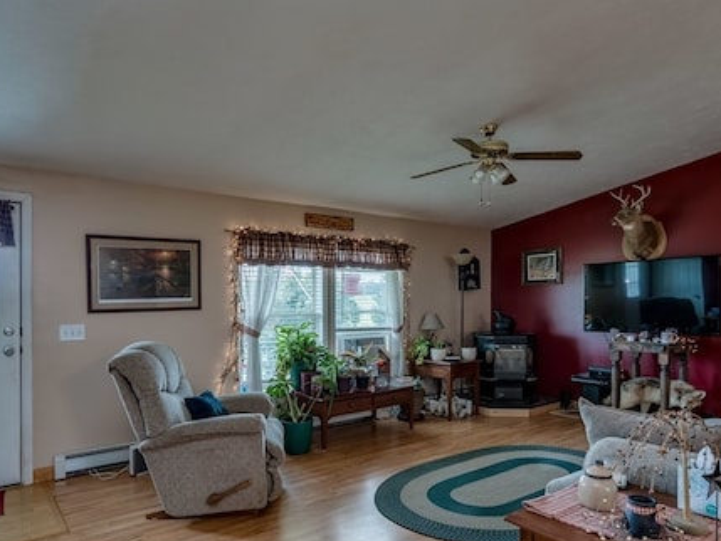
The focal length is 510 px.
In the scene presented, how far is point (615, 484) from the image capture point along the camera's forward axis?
1714mm

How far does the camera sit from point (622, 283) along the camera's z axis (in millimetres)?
5413

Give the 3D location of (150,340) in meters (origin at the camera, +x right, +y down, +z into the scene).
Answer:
(-1.77, 0.59, 4.21)

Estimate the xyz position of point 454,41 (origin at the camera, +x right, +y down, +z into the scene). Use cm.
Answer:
(49, -120, 275)

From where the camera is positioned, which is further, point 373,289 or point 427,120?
point 373,289

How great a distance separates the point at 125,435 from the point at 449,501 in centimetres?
263

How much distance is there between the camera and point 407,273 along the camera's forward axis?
5.97m

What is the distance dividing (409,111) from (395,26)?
934mm

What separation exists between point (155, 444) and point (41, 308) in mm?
1573

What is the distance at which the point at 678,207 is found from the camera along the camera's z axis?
5.23m

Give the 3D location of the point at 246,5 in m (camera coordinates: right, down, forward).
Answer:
(-0.51, -1.17, 2.32)

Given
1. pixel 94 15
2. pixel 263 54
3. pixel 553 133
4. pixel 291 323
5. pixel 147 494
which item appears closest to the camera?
pixel 94 15

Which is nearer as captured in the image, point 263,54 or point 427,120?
point 263,54

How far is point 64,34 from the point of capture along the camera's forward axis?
236 cm

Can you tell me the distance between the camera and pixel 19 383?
12.0 ft

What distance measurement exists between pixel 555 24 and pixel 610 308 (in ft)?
12.0

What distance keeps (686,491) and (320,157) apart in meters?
3.28

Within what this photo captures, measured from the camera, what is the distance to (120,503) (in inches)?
130

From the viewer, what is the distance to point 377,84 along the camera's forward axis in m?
3.12

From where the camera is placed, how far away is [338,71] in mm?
2933

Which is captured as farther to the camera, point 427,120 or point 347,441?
point 347,441

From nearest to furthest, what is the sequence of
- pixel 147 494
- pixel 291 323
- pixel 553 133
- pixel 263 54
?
1. pixel 263 54
2. pixel 147 494
3. pixel 553 133
4. pixel 291 323

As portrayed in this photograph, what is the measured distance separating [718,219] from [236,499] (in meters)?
4.99
